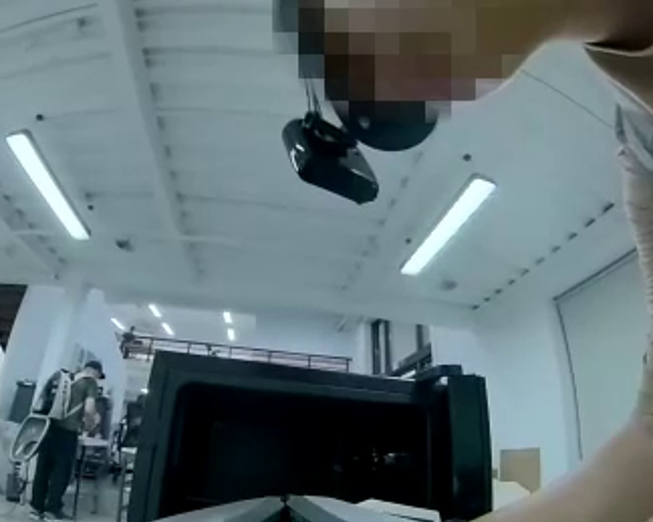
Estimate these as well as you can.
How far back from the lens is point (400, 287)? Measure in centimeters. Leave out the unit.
387.1
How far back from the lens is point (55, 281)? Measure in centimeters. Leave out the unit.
309.9
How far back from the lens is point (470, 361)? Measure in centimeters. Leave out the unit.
417.3
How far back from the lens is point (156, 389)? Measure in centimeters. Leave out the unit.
28.0
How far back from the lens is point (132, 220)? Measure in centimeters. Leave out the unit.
275.2
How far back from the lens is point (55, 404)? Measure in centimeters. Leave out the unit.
183.4
